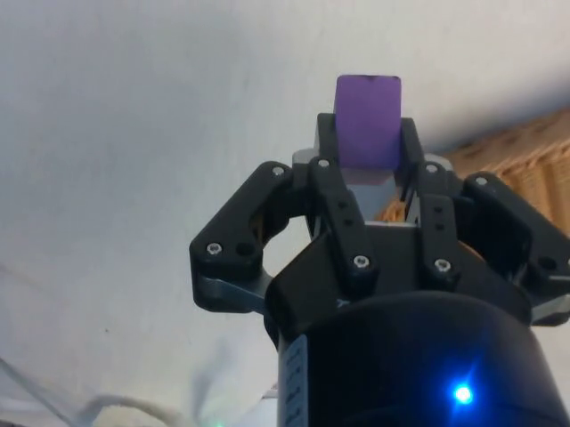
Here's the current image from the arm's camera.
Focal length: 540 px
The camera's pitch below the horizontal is 51°.
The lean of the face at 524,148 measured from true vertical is 18°.
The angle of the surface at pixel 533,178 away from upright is 84°.
